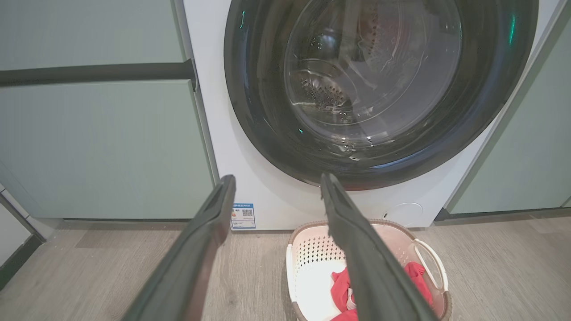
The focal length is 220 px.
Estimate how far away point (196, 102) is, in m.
0.413
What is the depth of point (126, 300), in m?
0.538
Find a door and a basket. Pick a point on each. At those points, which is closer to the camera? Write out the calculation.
Door: pixel (378, 88), depth: about 42.1 cm
Basket: pixel (312, 253), depth: about 57.0 cm
Comparison: 42.1 < 57.0
Closer to the camera: door
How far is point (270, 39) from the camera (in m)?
0.346
